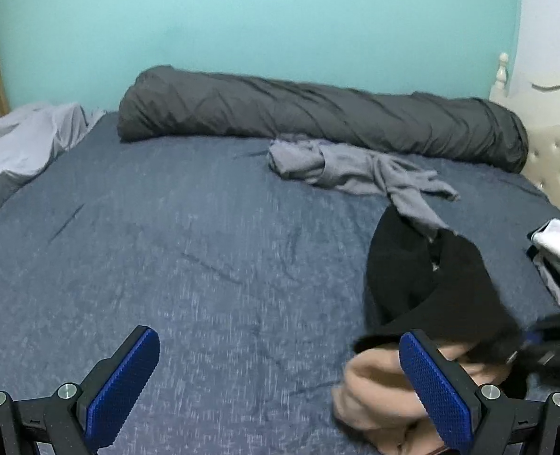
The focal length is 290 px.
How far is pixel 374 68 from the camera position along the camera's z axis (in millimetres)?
1129

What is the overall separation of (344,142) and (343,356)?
807 mm

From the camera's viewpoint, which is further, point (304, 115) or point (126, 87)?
point (126, 87)

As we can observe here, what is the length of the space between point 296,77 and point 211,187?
0.744 meters

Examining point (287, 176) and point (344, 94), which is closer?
point (287, 176)

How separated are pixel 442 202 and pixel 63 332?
972 millimetres

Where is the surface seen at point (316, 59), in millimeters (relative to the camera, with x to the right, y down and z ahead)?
(157, -736, 1110)

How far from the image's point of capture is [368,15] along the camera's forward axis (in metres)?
0.986

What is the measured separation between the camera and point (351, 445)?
0.901 feet

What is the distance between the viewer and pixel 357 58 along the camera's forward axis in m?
1.105

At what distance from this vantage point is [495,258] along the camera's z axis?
586 mm

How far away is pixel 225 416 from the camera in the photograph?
0.990ft

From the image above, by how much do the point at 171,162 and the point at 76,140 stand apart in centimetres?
58.1

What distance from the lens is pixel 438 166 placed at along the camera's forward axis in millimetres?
988

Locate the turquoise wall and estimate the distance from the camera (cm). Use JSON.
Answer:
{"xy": [254, 1], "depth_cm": 95.6}

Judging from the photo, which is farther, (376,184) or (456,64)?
(456,64)

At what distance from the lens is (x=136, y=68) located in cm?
107.7

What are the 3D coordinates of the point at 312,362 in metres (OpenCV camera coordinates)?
(0.047, 0.191, 0.380)
